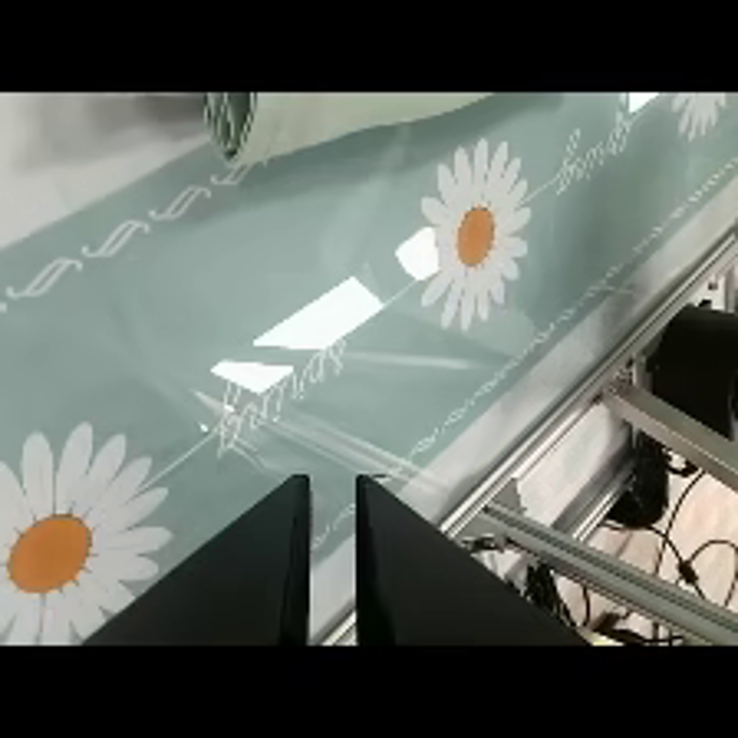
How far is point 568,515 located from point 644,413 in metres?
0.127

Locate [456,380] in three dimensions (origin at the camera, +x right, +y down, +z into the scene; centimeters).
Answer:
(7.5, -0.1, 52.6)

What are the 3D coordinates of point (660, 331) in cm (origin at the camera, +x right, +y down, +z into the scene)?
(28.2, -4.5, 70.5)

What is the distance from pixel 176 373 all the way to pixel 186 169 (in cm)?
9.3

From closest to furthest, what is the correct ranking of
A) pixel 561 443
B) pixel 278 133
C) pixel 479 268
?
pixel 278 133, pixel 479 268, pixel 561 443

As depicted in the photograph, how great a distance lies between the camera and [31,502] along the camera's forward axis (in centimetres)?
33.5

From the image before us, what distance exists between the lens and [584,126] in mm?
564

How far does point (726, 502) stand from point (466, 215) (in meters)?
0.705

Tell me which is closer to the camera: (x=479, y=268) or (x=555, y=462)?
(x=479, y=268)

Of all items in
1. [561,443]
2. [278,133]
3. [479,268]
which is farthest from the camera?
[561,443]

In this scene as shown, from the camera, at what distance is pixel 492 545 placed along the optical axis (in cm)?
56.1

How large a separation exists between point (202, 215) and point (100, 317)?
6.6cm

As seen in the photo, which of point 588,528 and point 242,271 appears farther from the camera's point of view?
point 588,528

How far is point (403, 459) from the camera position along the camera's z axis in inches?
19.99

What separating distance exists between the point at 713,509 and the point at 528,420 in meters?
0.503

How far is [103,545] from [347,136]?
0.773ft

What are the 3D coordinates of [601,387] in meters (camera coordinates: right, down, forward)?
(0.213, 0.004, 0.656)

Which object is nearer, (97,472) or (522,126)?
(97,472)

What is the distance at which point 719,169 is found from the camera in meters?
0.735

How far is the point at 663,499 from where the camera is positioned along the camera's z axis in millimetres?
775

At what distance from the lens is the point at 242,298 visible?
1.264 ft

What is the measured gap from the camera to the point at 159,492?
0.381 m

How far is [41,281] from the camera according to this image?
314mm
